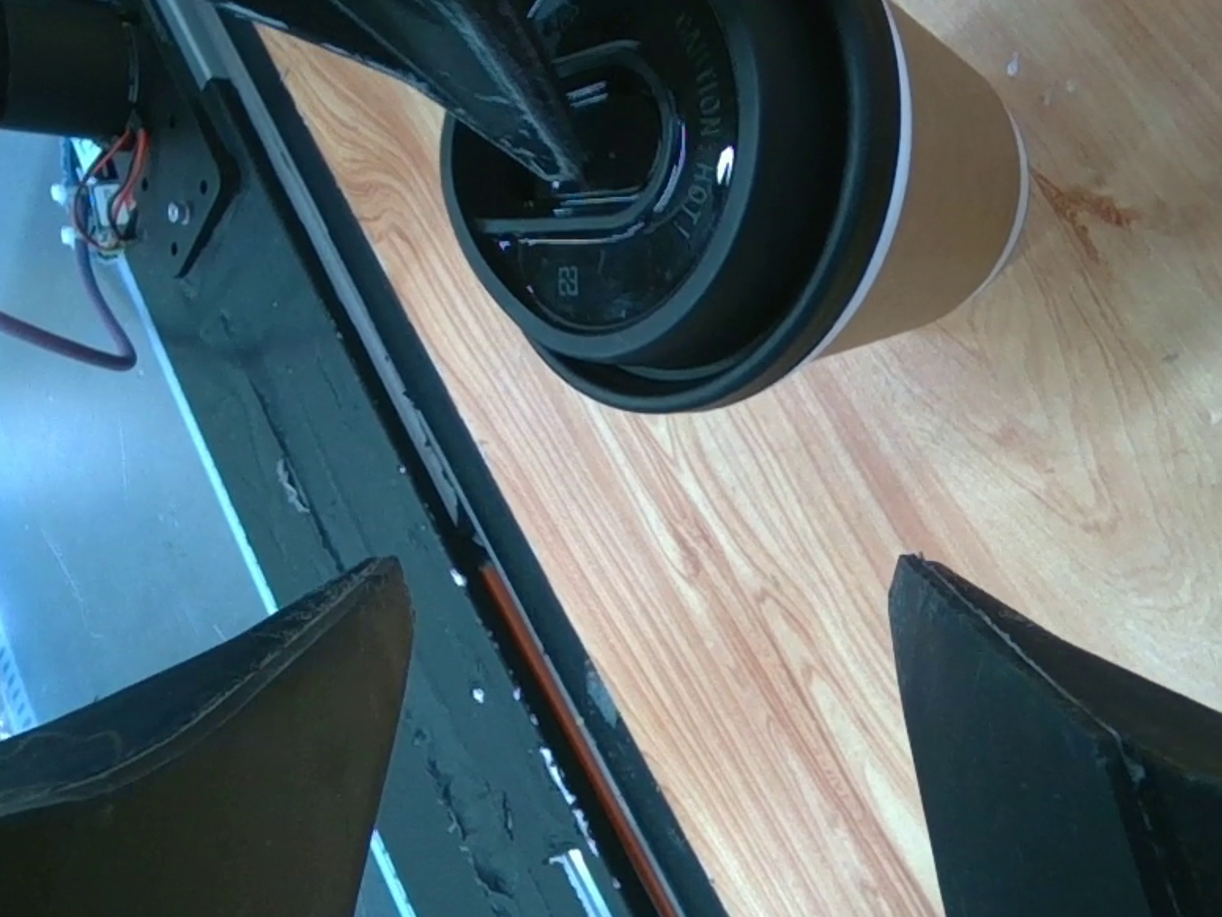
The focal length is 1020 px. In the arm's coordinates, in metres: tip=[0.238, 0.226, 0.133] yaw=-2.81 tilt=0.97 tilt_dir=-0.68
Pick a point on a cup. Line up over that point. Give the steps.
Cup: pixel (947, 175)
Going straight down, the gripper lands at: (966, 492)
Offset right in the image ≈ 0.020 m
Offset up in the image ≈ 0.065 m
Image right, in the arm's axes = (cos(yaw), sin(yaw)) = (cos(-2.81), sin(-2.81)) = (-0.946, -0.326)
Image up, in the arm's axes = (-sin(yaw), cos(yaw)) = (0.326, -0.946)
Move = offset right × image right + offset up × image up = 0.020 × (-0.946, -0.326) + 0.065 × (0.326, -0.946) = (0.002, -0.068) m
Target = tip + move = (0.238, 0.226) + (0.002, -0.068) = (0.240, 0.158) m
Length of the move = √(0.002² + (-0.068)²) = 0.068 m
Lined up to begin with (within 0.02 m)? 0.068 ≥ 0.02, so no
